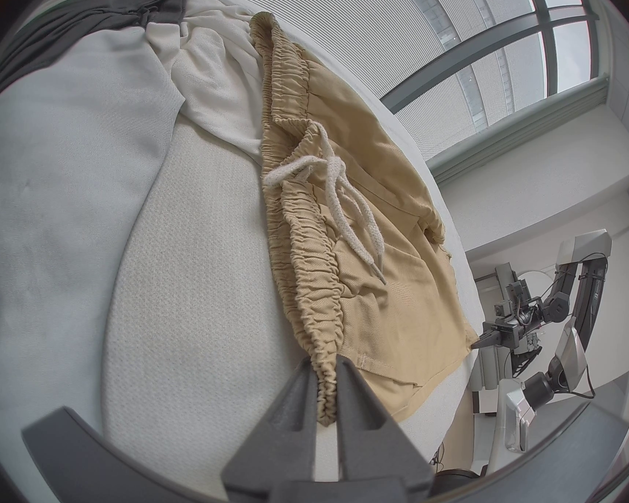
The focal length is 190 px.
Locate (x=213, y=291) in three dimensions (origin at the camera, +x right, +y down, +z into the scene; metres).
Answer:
(-0.046, 0.018, 0.080)

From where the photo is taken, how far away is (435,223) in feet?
0.795

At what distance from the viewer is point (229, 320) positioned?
7.9cm

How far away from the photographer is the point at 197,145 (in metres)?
0.097

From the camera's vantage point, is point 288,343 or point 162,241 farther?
point 288,343

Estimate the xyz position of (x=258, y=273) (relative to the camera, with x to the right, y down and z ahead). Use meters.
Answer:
(-0.030, 0.011, 0.098)

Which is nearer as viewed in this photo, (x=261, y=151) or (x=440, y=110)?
(x=261, y=151)

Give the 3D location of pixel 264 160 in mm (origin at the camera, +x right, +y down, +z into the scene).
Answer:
(-33, -60, 117)

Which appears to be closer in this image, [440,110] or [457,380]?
[457,380]

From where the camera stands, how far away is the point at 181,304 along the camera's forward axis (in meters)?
0.068

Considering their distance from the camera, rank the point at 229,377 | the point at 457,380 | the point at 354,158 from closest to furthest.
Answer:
the point at 229,377, the point at 354,158, the point at 457,380

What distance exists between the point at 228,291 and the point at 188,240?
31mm

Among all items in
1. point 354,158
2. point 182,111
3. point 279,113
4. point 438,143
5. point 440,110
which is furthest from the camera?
point 438,143

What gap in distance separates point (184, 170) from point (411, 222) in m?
0.233

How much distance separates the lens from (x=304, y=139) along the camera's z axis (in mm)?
106

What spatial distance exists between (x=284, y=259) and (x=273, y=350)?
4.7cm

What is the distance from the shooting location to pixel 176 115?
7.9 cm

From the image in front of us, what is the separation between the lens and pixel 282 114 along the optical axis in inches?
4.53

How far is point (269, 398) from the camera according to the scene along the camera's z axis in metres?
0.074

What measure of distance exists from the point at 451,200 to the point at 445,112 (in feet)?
2.915

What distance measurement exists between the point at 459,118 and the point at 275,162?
6.029 feet

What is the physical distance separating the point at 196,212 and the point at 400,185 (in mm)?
186

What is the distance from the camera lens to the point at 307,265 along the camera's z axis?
92 mm
